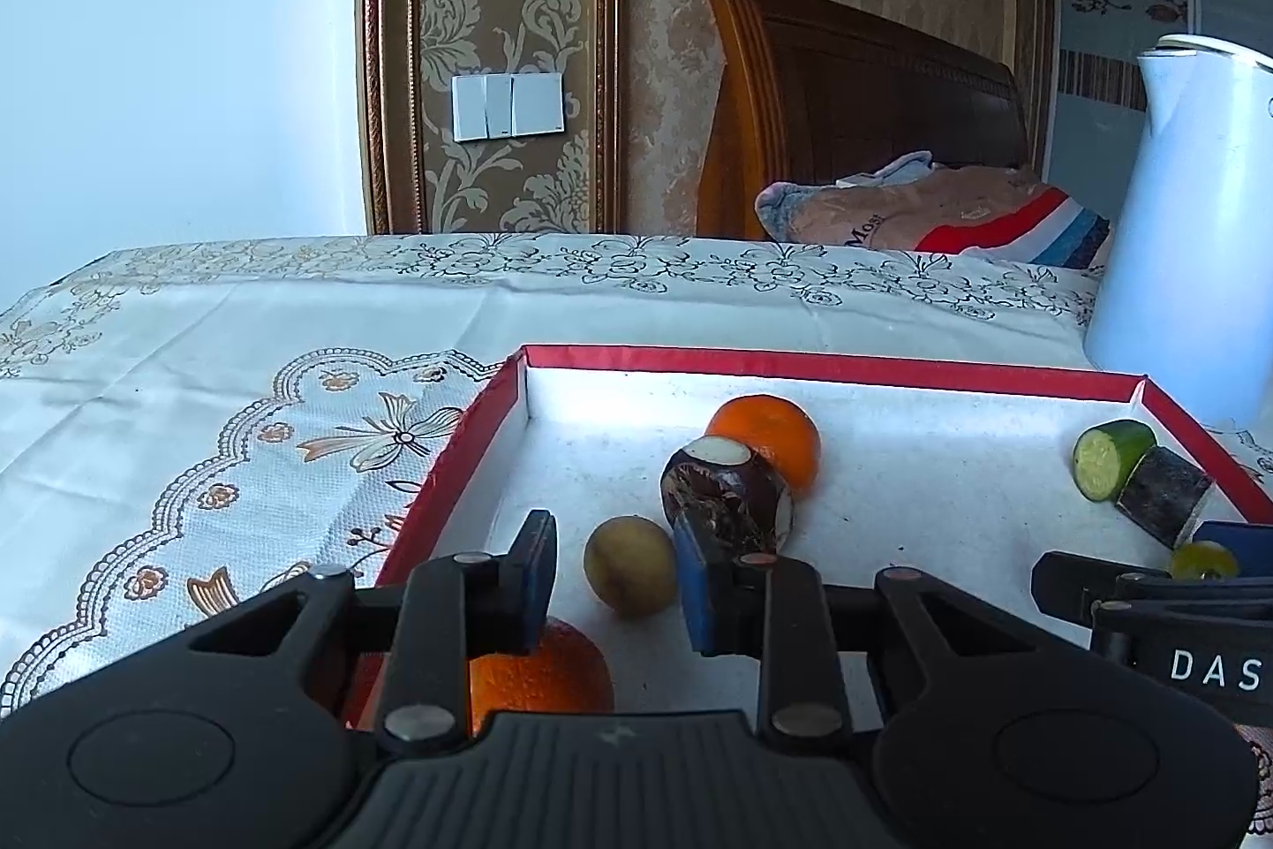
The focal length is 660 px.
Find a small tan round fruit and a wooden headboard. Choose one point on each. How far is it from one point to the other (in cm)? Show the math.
Small tan round fruit: pixel (628, 556), depth ~ 18.1 cm
Wooden headboard: pixel (830, 89), depth ~ 122.0 cm
Difference across the image ~ 76.0 cm
Depth difference = 122.0 - 18.1 = 103.9 cm
Distance = sqrt(difference across the image**2 + depth difference**2) = sqrt(76.0**2 + 103.9**2) = 128.7 cm
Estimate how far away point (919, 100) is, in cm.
150.4
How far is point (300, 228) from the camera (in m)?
0.78
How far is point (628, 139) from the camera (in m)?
1.08
